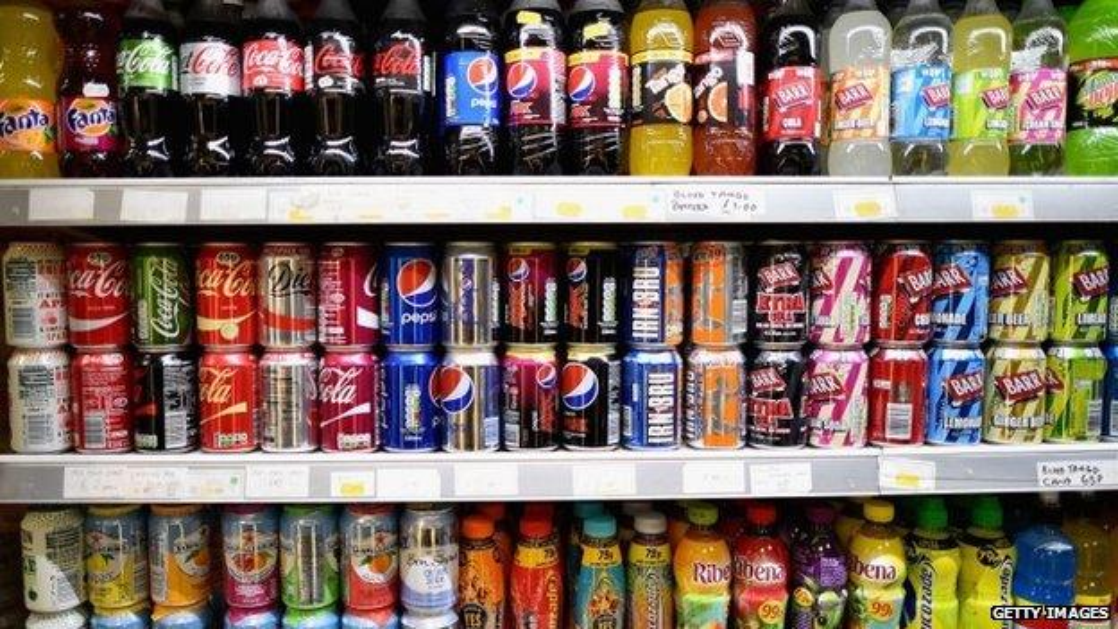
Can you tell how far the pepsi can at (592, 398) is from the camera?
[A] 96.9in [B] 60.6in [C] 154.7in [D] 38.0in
D

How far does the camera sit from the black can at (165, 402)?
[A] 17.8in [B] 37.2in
B

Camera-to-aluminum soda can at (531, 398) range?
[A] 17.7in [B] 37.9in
B

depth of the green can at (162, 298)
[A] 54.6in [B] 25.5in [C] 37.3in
C

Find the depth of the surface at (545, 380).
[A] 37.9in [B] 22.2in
A

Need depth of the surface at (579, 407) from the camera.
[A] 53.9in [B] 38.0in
B

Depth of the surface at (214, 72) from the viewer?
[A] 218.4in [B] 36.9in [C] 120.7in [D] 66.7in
B

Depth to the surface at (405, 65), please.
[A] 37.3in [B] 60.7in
A

